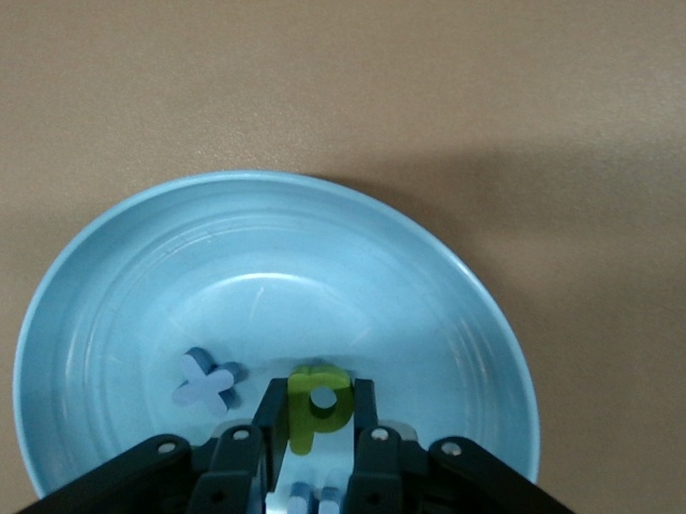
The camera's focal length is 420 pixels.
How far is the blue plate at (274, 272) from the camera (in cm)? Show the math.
True size ≈ 17.7 cm
Opposite edges: (19, 337), (506, 321)
Size in the image = √((506 - 19)² + (337 - 321)²) = 487 px
Distance from the camera = focal length · true size / size in the image = 420 · 17.7 / 487 = 15.3 cm
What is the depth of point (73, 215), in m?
0.175
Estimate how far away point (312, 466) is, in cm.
17.8
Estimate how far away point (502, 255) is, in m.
0.158
